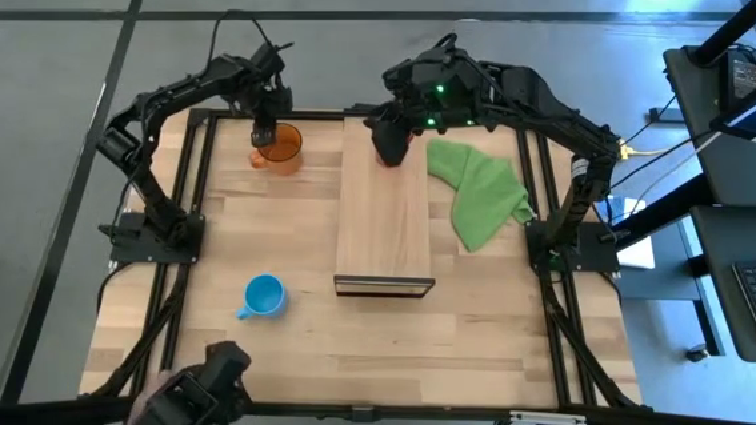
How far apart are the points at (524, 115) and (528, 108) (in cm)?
0.9
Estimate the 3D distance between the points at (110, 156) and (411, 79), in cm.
50.9
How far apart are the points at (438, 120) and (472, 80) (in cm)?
8.9
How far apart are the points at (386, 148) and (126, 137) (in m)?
0.439
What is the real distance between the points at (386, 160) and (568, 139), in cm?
26.2
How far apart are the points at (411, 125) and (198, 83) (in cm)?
40.5
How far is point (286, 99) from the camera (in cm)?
96.9
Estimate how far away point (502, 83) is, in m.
0.562
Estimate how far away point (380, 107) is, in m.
0.719
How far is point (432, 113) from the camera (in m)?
0.619
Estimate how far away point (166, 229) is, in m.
0.913
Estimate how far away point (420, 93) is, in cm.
62.1
